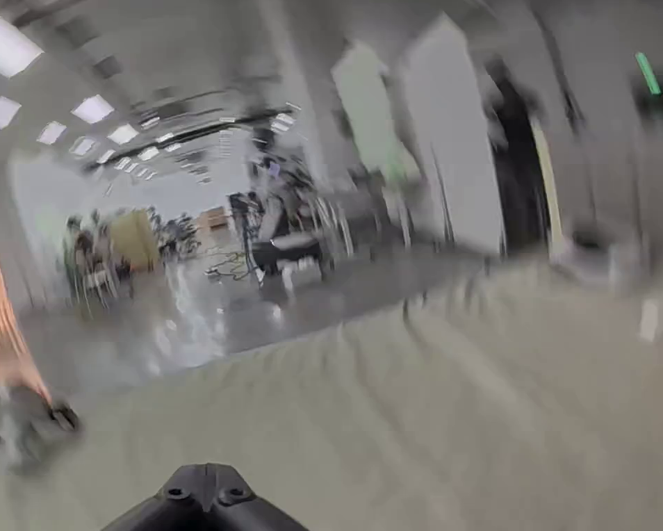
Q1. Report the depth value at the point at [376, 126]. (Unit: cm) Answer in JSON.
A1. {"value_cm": 409.2}

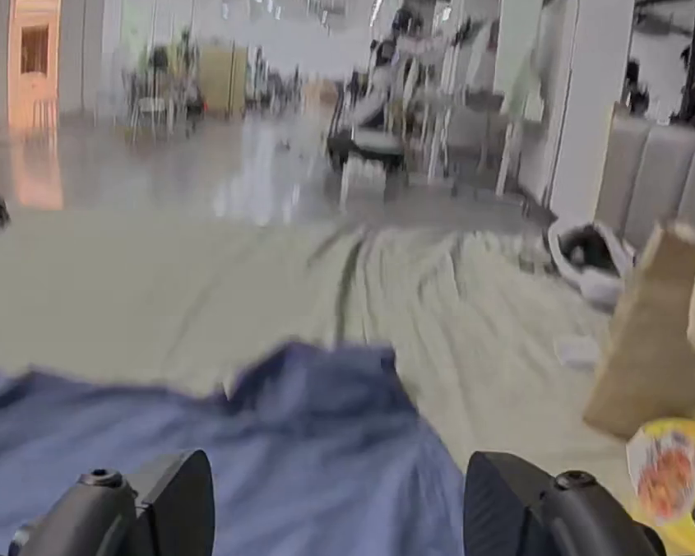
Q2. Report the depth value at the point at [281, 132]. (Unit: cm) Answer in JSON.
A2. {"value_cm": 575.1}

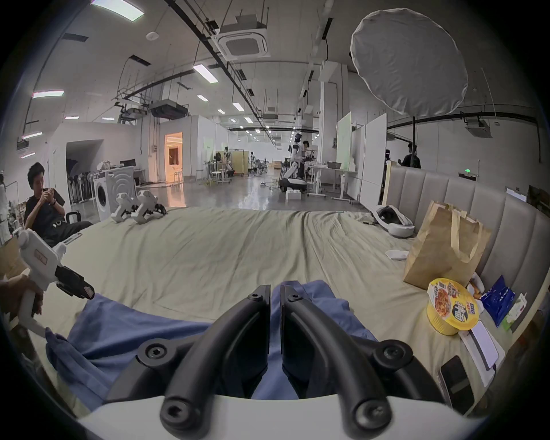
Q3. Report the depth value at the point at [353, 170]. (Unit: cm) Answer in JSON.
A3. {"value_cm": 331.2}

